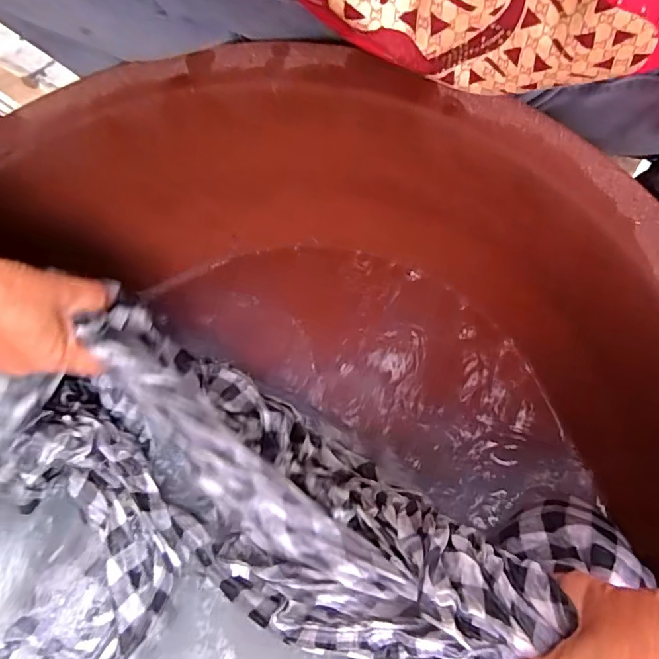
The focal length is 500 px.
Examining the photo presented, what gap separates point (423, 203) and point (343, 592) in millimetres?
304

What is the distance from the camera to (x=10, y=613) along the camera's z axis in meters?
0.44

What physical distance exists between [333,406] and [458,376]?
0.392ft

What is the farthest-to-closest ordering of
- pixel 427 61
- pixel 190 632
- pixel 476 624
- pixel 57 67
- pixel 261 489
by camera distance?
pixel 57 67 → pixel 190 632 → pixel 261 489 → pixel 476 624 → pixel 427 61

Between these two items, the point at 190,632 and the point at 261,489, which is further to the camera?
the point at 190,632

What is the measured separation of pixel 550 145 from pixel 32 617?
523mm

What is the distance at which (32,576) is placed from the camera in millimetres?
451

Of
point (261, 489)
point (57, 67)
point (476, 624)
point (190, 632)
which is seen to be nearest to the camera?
point (476, 624)

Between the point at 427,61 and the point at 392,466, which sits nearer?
the point at 427,61

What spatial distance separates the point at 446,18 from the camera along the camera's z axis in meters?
0.20

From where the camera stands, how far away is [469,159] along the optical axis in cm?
34.6

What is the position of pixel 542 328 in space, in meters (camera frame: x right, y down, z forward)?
(0.185, 0.000, 0.403)

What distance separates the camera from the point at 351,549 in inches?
13.05

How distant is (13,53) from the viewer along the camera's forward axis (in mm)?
791

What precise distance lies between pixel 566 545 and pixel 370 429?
18.8 cm

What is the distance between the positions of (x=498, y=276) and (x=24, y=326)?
351mm

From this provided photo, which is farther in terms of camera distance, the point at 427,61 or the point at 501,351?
the point at 501,351

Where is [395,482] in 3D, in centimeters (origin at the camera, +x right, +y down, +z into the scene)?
(6.0, 12.9, 41.1)

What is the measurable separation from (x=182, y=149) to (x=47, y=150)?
0.09 metres

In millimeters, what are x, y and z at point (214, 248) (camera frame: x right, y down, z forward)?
(-106, -79, 527)

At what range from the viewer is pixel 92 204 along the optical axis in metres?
0.46

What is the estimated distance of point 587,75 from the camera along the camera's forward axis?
200 millimetres

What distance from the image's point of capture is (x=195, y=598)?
0.42 metres
